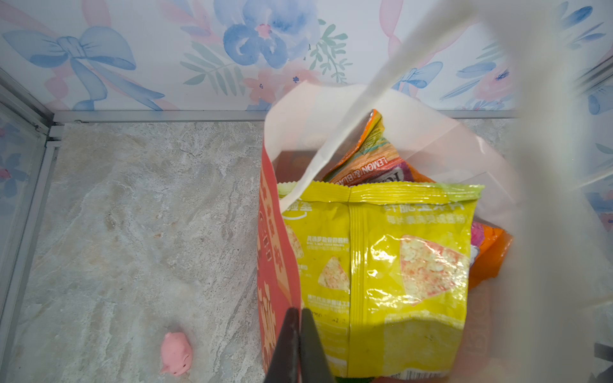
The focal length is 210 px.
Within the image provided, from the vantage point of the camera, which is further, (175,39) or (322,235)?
(175,39)

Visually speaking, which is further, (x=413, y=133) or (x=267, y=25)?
(x=267, y=25)

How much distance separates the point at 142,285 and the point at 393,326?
330mm

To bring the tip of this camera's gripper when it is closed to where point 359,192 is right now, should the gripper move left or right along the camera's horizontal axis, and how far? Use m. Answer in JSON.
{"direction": "right", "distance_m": 0.037}

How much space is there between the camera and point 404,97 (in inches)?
5.63

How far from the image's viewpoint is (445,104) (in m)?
0.559

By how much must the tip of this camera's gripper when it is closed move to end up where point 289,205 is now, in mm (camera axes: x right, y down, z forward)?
(-8, -45, 42)

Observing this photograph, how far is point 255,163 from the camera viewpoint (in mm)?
398

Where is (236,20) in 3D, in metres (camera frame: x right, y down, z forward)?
(-0.095, -0.238, 0.311)

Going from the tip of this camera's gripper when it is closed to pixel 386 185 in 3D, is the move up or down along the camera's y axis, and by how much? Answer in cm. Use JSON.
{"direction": "up", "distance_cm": 5.7}

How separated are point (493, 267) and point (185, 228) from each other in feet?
1.221

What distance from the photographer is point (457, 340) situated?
0.140 metres

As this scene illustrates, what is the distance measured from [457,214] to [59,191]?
50.1 cm

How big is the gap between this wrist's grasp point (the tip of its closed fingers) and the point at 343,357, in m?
0.067

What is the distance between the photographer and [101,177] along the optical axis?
1.117ft

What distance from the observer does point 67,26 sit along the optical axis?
0.281m

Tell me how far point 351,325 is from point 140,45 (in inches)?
16.96

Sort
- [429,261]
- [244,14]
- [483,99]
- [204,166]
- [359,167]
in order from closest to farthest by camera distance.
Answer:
[429,261] → [359,167] → [244,14] → [204,166] → [483,99]

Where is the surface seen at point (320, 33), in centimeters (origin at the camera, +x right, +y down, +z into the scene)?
(2.9, -24.7, 34.8)

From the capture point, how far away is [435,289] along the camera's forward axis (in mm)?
132

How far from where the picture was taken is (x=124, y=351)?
10.76 inches

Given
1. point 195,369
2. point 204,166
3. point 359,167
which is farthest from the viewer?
point 204,166

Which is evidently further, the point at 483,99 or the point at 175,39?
the point at 483,99

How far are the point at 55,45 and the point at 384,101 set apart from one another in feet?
1.464

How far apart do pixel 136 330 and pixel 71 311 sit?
85 mm

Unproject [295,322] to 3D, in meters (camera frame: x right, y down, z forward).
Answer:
(-0.003, 0.045, 0.082)

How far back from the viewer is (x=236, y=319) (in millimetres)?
307
